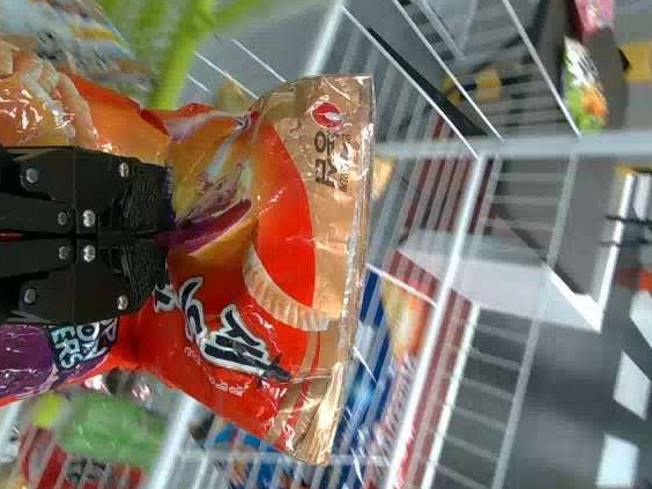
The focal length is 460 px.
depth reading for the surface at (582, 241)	136.1 cm
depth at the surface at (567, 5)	109.2 cm
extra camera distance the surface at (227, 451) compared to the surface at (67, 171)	33.4 cm
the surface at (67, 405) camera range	46.0 cm
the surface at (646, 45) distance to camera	149.8 cm
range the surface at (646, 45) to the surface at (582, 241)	73.3 cm
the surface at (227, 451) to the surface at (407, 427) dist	18.0 cm
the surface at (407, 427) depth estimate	44.3 cm
